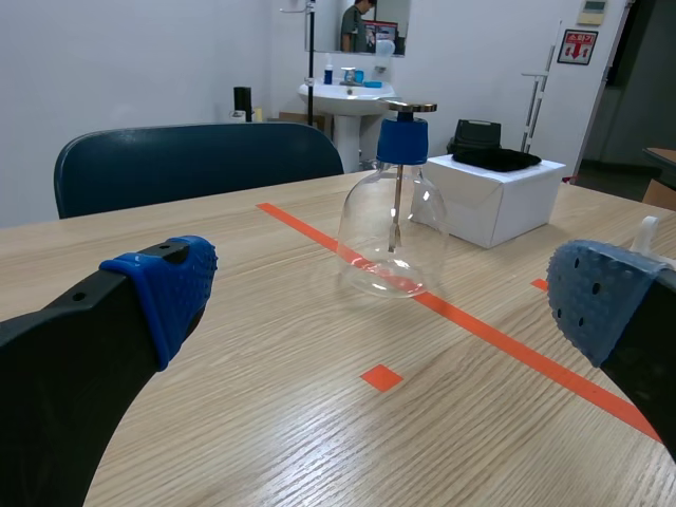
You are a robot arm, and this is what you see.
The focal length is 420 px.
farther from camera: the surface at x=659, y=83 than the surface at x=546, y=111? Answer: yes
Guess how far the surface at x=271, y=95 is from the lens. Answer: about 2.58 m
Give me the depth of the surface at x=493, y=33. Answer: about 2.29 m
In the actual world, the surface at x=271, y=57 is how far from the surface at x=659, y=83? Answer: about 3.24 m
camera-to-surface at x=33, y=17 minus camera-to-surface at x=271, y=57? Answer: about -1.44 m
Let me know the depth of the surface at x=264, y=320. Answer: about 0.31 m
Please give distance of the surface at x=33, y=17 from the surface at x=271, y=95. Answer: about 1.62 m
